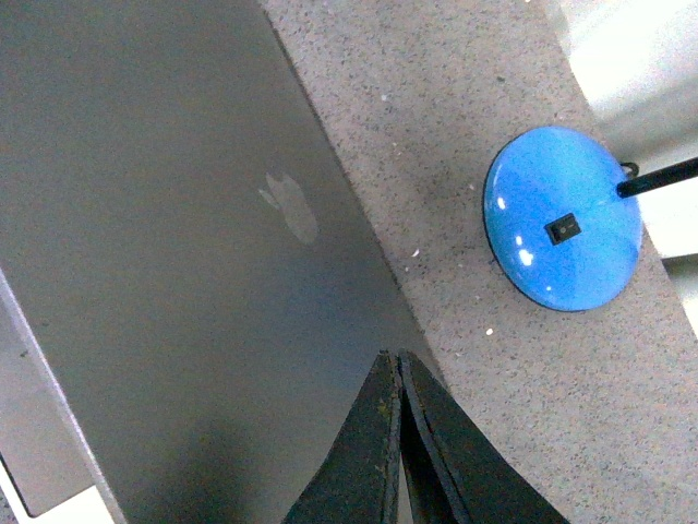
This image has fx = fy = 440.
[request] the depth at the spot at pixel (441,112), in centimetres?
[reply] 31.1 cm.
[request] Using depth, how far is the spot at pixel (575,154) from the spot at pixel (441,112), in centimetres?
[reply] 10.5 cm.
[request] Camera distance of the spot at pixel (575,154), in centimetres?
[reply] 31.9 cm.
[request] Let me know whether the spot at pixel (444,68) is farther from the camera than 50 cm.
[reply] No.
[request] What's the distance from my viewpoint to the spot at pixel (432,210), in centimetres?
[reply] 29.6 cm.
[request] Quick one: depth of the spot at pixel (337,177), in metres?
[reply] 0.270 m.
